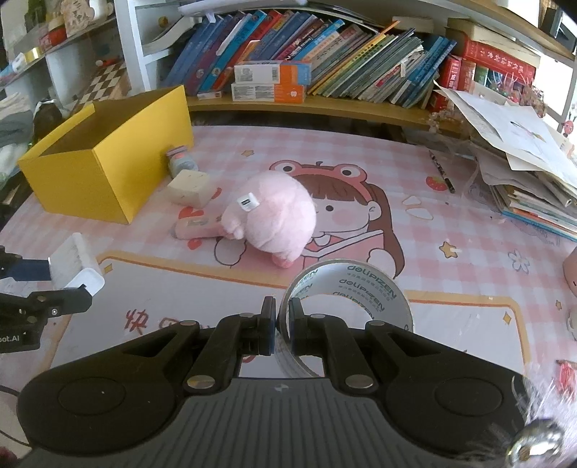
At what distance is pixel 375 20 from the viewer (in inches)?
15.60

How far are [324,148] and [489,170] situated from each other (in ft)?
0.896

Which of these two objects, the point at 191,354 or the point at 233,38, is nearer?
the point at 191,354

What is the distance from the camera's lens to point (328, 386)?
0.176 feet

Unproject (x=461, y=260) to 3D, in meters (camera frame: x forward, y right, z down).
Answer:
(0.264, 0.215, 0.024)

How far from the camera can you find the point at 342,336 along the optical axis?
0.080 metres

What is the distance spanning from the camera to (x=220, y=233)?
0.288 metres

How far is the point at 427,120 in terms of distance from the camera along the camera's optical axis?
17.24 inches

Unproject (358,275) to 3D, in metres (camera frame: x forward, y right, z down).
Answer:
(0.156, 0.048, 0.022)

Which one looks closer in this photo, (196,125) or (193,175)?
(193,175)

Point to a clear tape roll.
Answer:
[346,292]

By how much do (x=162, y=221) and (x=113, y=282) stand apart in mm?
102

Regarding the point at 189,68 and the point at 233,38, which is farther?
the point at 189,68

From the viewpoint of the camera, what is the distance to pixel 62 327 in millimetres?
216

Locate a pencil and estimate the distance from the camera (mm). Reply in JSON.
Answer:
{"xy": [441, 171], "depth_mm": 378}

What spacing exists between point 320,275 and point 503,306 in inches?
9.65

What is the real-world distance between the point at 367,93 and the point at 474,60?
0.896ft

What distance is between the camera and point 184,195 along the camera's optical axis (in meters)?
0.324

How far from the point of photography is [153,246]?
0.293m
